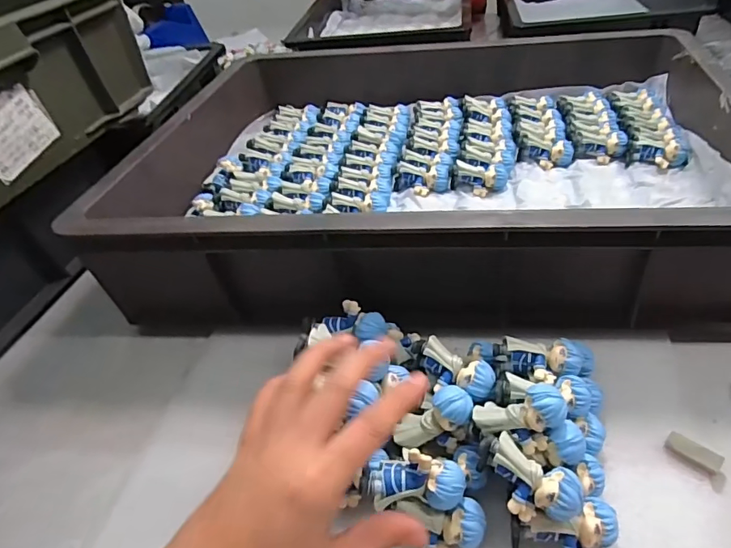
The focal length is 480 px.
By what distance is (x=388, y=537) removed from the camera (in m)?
0.235

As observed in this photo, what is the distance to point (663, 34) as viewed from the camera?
532mm

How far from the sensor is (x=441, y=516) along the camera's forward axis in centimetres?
28.4

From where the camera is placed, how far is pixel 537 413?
0.271 meters

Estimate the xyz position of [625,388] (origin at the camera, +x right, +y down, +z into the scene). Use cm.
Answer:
(20.3, 8.9, 34.2)

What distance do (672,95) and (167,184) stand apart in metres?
0.600

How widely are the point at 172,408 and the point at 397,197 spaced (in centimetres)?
29.1

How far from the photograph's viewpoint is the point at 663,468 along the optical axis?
291 millimetres

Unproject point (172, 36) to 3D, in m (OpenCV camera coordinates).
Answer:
(-0.356, -0.454, 0.989)

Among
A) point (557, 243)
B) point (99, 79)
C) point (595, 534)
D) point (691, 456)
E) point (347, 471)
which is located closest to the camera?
point (347, 471)

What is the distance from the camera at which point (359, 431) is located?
22.6cm

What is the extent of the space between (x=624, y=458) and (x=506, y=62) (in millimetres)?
516

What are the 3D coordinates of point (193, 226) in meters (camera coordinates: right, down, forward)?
(-0.130, -0.037, 0.400)

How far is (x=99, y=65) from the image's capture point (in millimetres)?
544

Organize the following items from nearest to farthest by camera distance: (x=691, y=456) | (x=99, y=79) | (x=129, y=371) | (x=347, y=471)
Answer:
(x=347, y=471)
(x=691, y=456)
(x=129, y=371)
(x=99, y=79)

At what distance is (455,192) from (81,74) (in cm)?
39.3

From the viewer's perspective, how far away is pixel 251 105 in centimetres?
68.8

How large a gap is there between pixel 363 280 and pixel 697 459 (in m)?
0.285

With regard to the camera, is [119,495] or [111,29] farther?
[111,29]

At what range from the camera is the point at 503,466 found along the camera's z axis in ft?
0.888

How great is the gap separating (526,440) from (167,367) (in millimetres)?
321

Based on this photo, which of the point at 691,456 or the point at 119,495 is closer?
the point at 691,456
